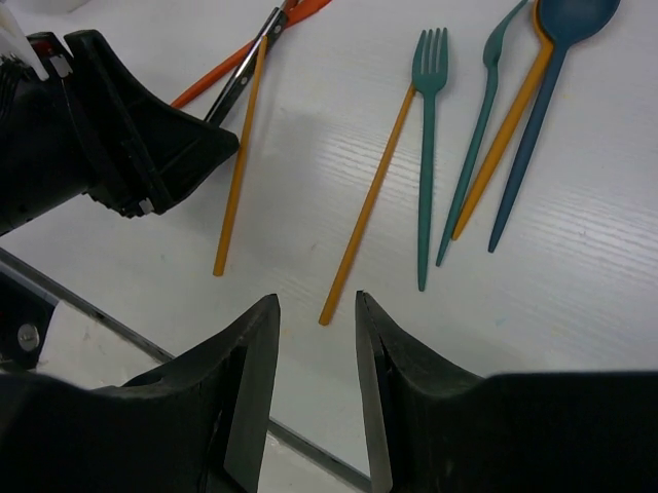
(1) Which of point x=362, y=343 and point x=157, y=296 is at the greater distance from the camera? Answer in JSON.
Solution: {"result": "point x=157, y=296"}
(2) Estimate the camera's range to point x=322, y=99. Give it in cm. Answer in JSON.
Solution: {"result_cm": 30.1}
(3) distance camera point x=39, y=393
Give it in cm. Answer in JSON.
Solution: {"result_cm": 3.3}
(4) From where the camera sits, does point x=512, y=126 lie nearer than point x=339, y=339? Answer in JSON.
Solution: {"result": true}
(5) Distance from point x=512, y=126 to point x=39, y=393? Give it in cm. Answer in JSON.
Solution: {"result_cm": 27.1}
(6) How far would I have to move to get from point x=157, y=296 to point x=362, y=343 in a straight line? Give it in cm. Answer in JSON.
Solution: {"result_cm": 29.0}
